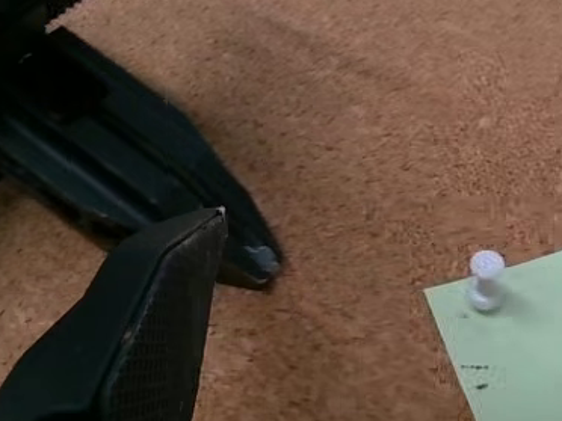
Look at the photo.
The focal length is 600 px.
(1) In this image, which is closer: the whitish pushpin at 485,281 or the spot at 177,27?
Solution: The whitish pushpin at 485,281.
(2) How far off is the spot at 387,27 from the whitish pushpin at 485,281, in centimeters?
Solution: 10.8 centimeters.
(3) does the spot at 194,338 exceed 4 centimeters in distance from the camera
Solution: Yep.
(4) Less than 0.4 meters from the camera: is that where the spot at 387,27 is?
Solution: Yep.
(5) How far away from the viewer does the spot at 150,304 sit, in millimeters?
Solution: 72 millimeters.
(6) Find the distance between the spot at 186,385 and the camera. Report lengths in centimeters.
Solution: 8.4 centimeters.
